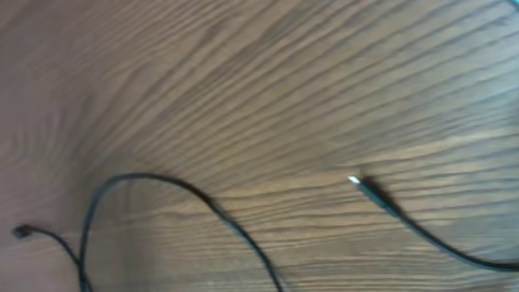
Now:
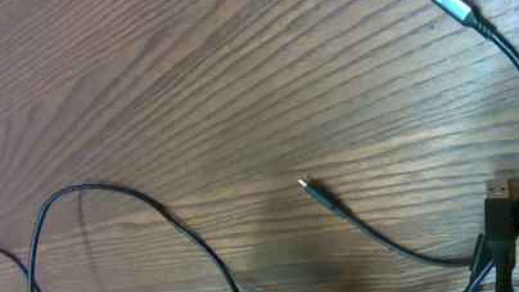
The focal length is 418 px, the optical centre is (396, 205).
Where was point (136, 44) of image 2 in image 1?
[193, 36]
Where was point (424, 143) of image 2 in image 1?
[484, 143]
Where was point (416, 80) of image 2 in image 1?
[480, 78]
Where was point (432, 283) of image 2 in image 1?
[482, 287]
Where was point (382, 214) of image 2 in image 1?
[434, 214]
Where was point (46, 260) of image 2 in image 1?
[93, 246]
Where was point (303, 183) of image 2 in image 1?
[355, 180]
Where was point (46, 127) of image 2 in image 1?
[100, 117]
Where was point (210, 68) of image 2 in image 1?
[265, 62]
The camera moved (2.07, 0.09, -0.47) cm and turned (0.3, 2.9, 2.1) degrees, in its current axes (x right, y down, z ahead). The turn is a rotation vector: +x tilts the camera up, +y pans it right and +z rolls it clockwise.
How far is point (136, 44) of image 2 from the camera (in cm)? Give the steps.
Same point in image 1: (193, 36)
Lens distortion: small
With the camera's turn undone = (193, 36) rotated by (-0.3, -2.9, -2.1) degrees = (160, 42)
Shift in x = 160 - 136 = 24 px
Pixels from centre = 160 - 396 = -236 px
Depth = (focal length × move right - pixels from centre × move ahead) / shift = (418 × 2.07 - (-236) × (-0.47)) / 24 = (865.26 - 110.92) / 24 = 754.34 / 24 = 31.4 cm
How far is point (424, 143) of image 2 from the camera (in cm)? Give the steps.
Same point in image 1: (484, 143)
Lens distortion: small
With the camera's turn undone = (484, 143) rotated by (-0.3, -2.9, -2.1) degrees = (460, 143)
Shift in x = 460 - 424 = 36 px
Pixels from centre = 460 - 396 = 64 px
Depth = (focal length × move right - pixels from centre × move ahead) / shift = (418 × 2.07 - 64 × (-0.47)) / 36 = (865.26 - (-30.08)) / 36 = 895.34 / 36 = 24.9 cm
